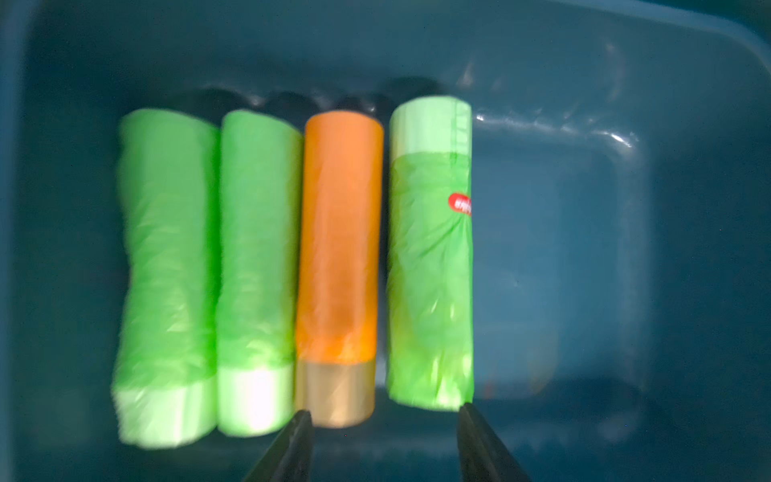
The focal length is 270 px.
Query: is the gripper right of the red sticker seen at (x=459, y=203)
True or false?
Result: false
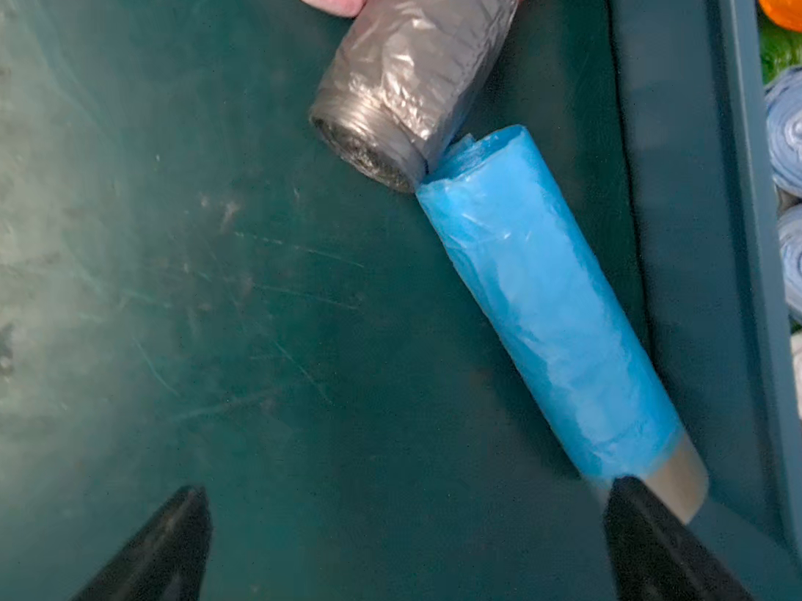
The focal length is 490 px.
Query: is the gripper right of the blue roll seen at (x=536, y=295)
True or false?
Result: false
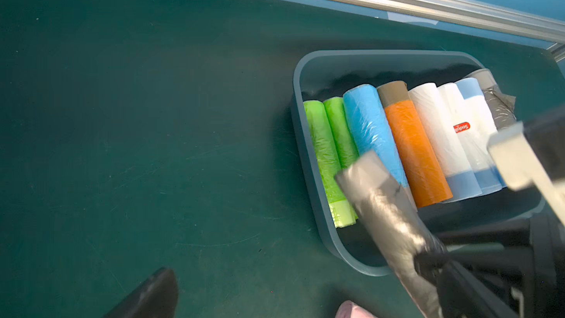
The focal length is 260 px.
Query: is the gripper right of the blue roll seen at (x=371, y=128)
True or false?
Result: false
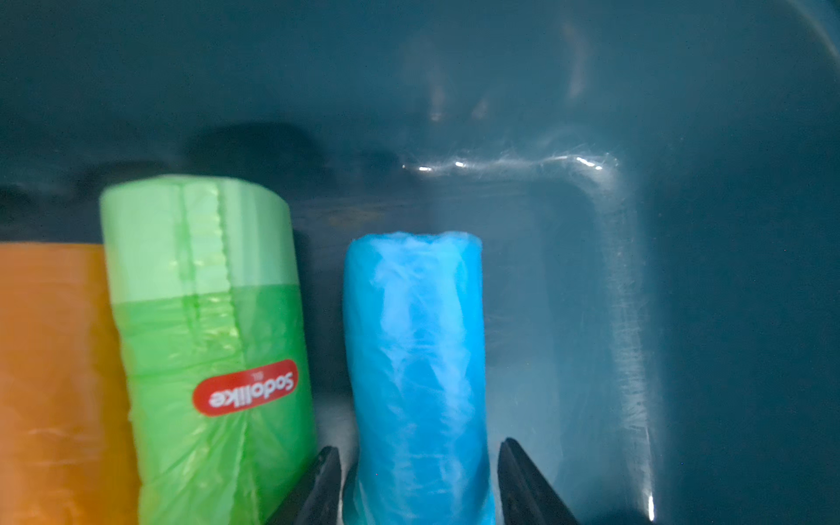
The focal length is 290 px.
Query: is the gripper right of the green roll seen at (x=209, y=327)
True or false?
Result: true
